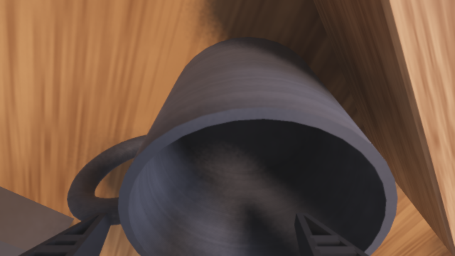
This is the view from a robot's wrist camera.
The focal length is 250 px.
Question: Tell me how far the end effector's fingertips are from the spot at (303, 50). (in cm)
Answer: 9.1

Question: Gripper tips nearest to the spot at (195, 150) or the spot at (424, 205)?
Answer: spot at (195, 150)

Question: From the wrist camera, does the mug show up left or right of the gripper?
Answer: right

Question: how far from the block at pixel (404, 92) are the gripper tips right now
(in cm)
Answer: 7.1

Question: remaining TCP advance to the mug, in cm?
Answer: 6.7

